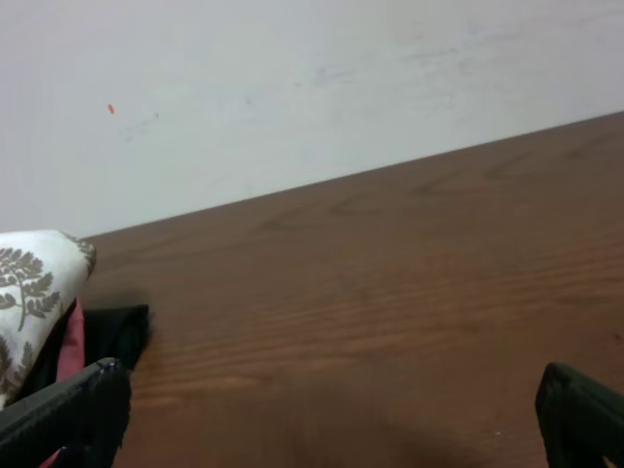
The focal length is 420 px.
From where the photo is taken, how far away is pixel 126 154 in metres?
0.577

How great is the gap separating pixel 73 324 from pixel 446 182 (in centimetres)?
43.2

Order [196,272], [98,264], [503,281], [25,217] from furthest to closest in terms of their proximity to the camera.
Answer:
[25,217] > [98,264] > [196,272] > [503,281]

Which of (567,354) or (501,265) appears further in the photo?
(501,265)

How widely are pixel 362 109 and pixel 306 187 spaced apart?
134mm

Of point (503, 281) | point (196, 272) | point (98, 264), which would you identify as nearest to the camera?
point (503, 281)

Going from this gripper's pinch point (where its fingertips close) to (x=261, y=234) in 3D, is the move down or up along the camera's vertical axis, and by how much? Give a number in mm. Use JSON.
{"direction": "up", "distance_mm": 33}

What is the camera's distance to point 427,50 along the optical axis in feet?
1.807

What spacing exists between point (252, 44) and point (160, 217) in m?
0.276

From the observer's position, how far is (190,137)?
57.5cm

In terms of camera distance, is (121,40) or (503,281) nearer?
(503,281)

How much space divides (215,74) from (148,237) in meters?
0.233

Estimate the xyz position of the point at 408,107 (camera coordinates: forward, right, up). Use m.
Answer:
(0.584, 0.135, 0.177)

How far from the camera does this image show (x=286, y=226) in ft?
1.721

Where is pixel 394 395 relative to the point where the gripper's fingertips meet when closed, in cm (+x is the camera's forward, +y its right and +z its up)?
(18.9, 5.3, -7.6)

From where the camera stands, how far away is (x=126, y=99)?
21.48 inches

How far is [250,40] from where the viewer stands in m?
0.527

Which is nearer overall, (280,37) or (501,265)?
(501,265)

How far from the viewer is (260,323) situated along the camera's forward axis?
14.92 inches

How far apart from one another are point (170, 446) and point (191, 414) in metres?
0.026

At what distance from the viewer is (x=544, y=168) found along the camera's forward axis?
0.511 meters

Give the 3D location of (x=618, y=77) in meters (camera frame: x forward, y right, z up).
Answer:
(0.590, 0.444, 0.227)

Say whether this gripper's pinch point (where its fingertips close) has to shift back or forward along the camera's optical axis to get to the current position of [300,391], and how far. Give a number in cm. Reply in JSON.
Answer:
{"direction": "forward", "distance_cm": 20.9}

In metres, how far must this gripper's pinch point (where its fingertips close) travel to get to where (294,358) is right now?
0.248

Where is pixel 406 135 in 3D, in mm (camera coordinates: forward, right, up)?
(603, 136, 141)

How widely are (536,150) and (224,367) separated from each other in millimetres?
485

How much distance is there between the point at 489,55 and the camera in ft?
1.839
